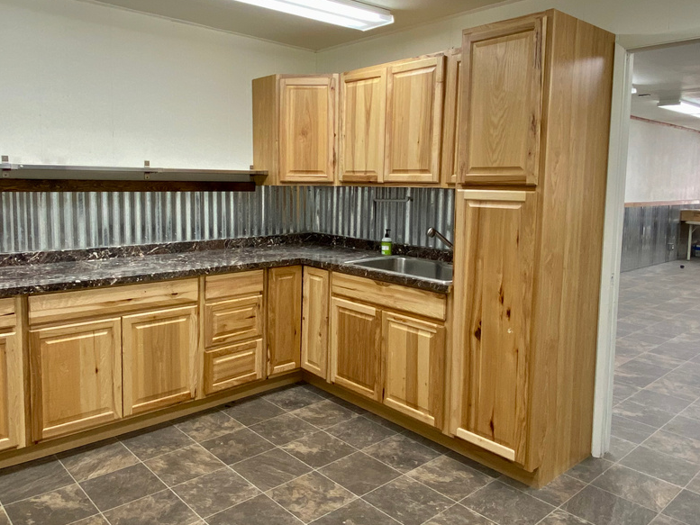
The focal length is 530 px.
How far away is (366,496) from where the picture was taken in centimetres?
257

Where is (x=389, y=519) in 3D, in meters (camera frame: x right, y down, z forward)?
(0.17, 1.13, 2.40)

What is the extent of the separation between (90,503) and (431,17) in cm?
341

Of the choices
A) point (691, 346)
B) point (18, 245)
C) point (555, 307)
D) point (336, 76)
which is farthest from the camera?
point (691, 346)

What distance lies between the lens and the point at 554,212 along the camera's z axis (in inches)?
97.1

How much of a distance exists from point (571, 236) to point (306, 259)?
1777mm

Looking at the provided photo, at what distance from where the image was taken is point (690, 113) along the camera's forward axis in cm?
768

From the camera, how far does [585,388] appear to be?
2.89 m

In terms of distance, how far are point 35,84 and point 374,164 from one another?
7.01 ft

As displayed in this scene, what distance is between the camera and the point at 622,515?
2.47 metres

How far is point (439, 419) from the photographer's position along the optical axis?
2993 mm

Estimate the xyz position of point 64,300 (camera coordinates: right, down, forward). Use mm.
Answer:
(-1493, 195, 2747)

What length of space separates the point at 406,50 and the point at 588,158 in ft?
5.66

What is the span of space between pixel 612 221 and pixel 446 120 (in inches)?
41.0

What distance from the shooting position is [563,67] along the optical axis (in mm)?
2392

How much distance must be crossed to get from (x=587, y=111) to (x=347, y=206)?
2.13 m

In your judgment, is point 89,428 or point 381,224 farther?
point 381,224

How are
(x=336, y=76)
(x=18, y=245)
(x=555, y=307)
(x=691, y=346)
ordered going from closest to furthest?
(x=555, y=307) < (x=18, y=245) < (x=336, y=76) < (x=691, y=346)

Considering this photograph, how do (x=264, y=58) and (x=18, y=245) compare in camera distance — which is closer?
(x=18, y=245)

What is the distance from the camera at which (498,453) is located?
106 inches

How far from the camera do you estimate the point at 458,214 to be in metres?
2.75

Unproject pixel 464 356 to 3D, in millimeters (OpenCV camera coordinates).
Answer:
(595, 485, 2811)

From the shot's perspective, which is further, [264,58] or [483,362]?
[264,58]
